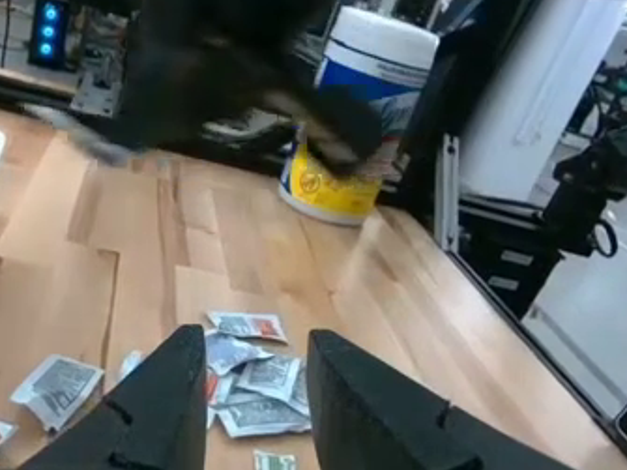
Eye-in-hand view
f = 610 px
Quick sanity check: the spot at pixel (609, 92) more than 300 cm out from the camera? Return a boolean.
Answer: True
How far is the spot at pixel (382, 25) from where the picture was taken? Tell me briefly.
Answer: The spot at pixel (382, 25) sits 58.0 cm from the camera.
Say the depth of the spot at pixel (176, 452). Answer in a sentence.
Answer: From where the picture was taken, the spot at pixel (176, 452) is about 6.5 cm away.
I'm wondering how far the spot at pixel (466, 235) is from the spot at pixel (176, 452). Answer in a sentence.
Answer: The spot at pixel (176, 452) and the spot at pixel (466, 235) are 75.3 cm apart.
I'd like to know the distance between the spot at pixel (382, 25) and the spot at pixel (526, 347). Answer in a sentence.
Answer: The spot at pixel (382, 25) and the spot at pixel (526, 347) sit about 31.1 cm from each other.
